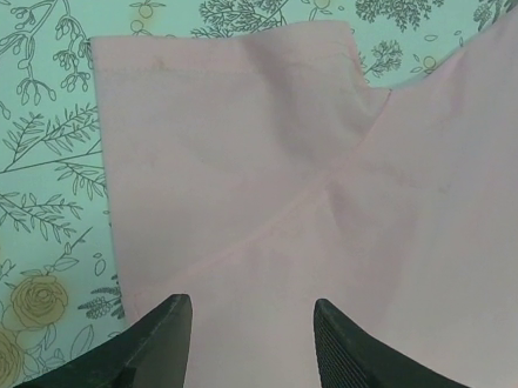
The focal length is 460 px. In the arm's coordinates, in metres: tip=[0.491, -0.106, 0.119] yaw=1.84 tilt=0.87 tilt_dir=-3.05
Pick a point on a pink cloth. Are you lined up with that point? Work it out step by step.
Pink cloth: pixel (458, 206)
Going straight down, the gripper lands at: (211, 279)
Gap right in the picture ≈ 0.149 m
Gap up in the picture ≈ 0.042 m
Picture right, in the arm's axes = (cos(yaw), sin(yaw)) = (cos(1.84), sin(1.84)) = (-0.266, 0.964)
Picture up, in the arm's axes = (-sin(yaw), cos(yaw)) = (-0.964, -0.266)
Move = gap right × picture right + gap up × picture up = 0.149 × (-0.266, 0.964) + 0.042 × (-0.964, -0.266) = (-0.080, 0.132) m
Target = tip + move = (0.491, -0.106) + (-0.080, 0.132) = (0.411, 0.026) m
Length of the move = √((-0.080)² + 0.132²) = 0.154 m
Lined up (within 0.02 m)? 0.154 ≥ 0.02, so no
